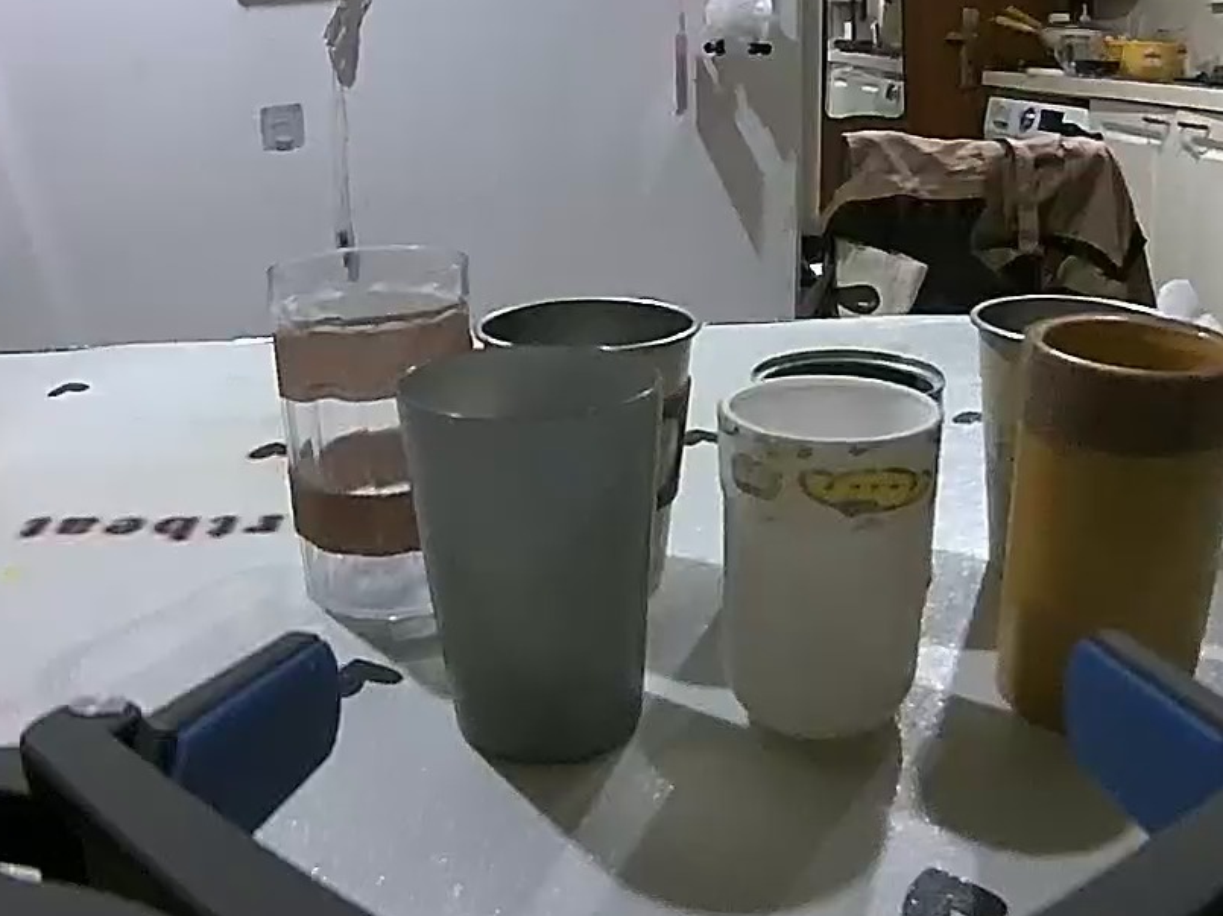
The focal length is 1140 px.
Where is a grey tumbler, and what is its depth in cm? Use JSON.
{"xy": [532, 448], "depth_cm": 29.3}
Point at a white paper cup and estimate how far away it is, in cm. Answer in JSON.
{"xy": [827, 462], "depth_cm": 29.8}
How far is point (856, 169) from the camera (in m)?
1.416
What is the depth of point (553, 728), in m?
0.320
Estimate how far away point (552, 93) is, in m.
1.363
